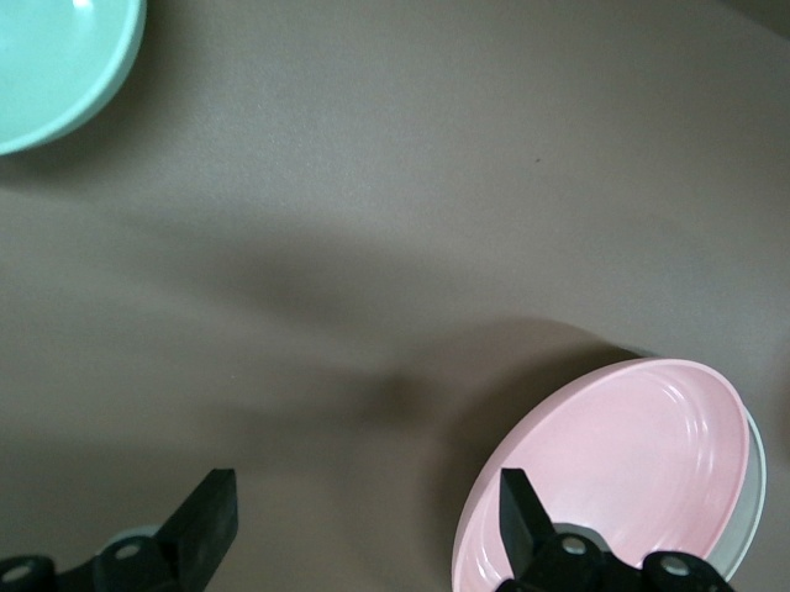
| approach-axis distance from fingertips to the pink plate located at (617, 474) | 12.5 cm |
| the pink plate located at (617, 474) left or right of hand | right |
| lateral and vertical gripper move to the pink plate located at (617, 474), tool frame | 14.5 cm right and 5.6 cm down |
